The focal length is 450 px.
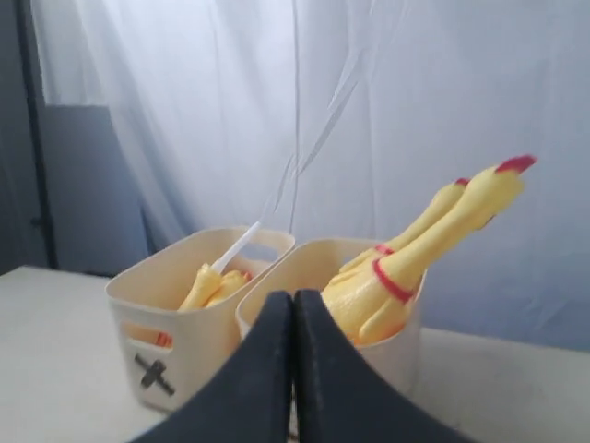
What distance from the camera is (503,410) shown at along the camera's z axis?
51.7cm

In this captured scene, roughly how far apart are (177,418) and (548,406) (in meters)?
0.579

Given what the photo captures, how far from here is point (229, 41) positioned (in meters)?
0.845

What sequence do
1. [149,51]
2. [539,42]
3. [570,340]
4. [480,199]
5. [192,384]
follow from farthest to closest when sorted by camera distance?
[149,51] → [570,340] → [539,42] → [192,384] → [480,199]

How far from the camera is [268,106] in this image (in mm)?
845

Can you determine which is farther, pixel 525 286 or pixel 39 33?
pixel 39 33

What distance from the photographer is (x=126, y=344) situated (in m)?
0.547

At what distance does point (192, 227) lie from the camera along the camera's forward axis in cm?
104.7

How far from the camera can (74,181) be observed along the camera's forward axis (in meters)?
1.223

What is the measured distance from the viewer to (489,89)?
0.656 meters

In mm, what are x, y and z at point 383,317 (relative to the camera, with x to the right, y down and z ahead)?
(83, 105, 415)

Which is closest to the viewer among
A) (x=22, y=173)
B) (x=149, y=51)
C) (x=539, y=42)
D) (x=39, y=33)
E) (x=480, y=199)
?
(x=480, y=199)

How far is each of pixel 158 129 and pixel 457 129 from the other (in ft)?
2.071

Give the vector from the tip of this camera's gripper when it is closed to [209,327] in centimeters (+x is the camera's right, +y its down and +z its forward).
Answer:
(-9.0, 10.4, 37.4)

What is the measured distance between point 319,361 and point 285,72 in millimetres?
769

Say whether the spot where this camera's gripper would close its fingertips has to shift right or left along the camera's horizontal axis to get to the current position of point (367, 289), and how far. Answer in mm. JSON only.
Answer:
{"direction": "right", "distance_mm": 70}

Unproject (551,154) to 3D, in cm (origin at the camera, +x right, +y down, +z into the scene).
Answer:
(36.3, -6.7, 64.4)

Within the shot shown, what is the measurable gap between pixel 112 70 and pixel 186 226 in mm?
384

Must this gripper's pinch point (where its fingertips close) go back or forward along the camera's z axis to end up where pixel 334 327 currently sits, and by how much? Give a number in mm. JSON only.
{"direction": "back", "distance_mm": 25}

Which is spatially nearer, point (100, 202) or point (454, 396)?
point (454, 396)

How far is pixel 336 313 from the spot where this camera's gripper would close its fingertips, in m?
0.323

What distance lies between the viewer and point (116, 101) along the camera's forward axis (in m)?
1.043

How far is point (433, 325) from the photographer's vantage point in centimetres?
81.5

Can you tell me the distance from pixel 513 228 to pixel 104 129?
91.7 cm

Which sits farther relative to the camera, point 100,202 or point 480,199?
point 100,202

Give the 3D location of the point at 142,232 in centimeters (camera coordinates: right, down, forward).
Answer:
(-38.3, 7.6, 115.7)

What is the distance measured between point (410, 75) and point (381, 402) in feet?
2.276
